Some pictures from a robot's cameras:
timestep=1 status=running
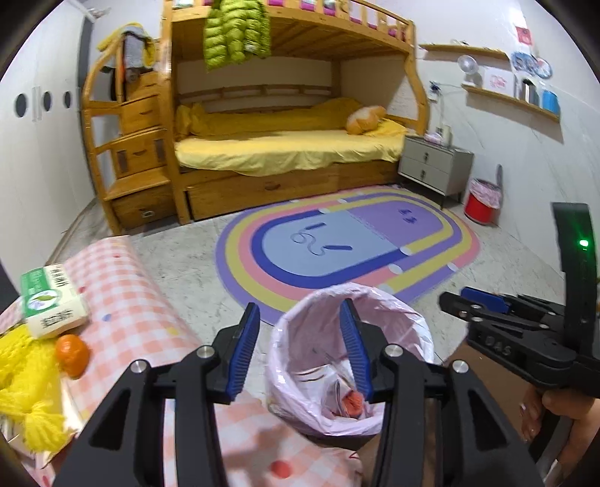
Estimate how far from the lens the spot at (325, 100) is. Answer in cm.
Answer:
243.3 cm
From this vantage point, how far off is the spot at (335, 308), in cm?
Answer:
42.9 cm
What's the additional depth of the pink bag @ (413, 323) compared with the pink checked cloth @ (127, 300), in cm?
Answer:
15.7 cm
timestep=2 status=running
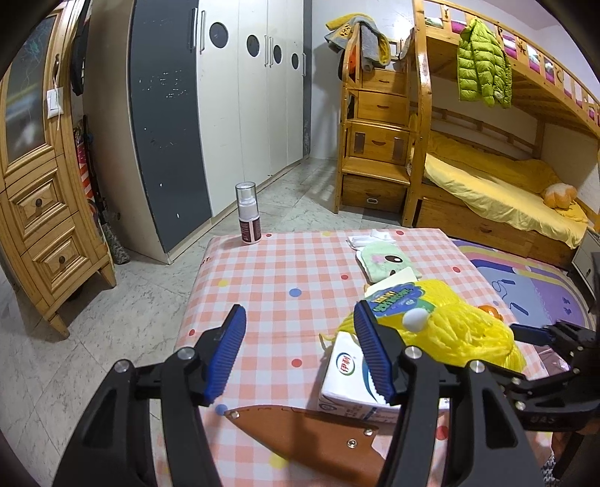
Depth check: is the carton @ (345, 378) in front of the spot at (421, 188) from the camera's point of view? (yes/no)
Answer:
yes
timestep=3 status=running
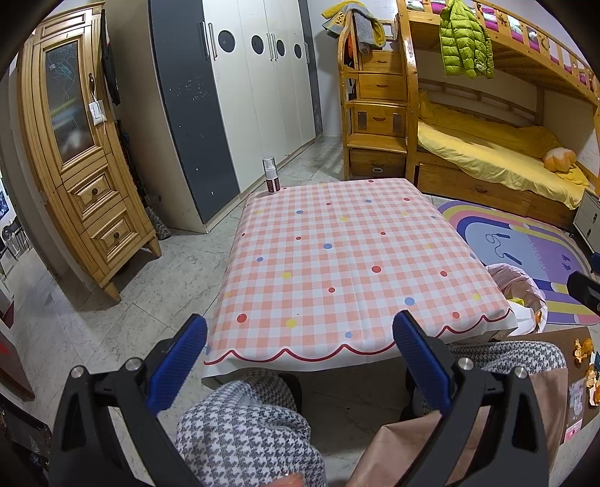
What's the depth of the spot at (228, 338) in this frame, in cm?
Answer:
28.7 cm
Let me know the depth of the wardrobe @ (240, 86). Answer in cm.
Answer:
118.4 cm
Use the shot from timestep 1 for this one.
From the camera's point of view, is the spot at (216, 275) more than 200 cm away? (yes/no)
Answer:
no
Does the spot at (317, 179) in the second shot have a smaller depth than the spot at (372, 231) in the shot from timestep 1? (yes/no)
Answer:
no
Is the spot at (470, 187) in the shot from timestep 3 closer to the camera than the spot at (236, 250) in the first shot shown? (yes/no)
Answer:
no
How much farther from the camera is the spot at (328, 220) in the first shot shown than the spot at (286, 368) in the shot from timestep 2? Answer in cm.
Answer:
99.4 cm
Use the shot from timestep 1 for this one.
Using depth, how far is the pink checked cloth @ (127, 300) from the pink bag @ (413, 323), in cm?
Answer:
43.0 cm
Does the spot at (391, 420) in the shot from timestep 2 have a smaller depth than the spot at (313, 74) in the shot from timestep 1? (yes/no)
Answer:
yes
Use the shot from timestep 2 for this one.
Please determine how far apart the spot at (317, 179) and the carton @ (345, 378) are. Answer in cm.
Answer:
196.7 cm
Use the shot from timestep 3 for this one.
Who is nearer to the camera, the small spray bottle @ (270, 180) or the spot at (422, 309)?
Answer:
the spot at (422, 309)
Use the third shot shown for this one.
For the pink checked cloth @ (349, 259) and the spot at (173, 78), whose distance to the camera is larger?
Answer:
the spot at (173, 78)
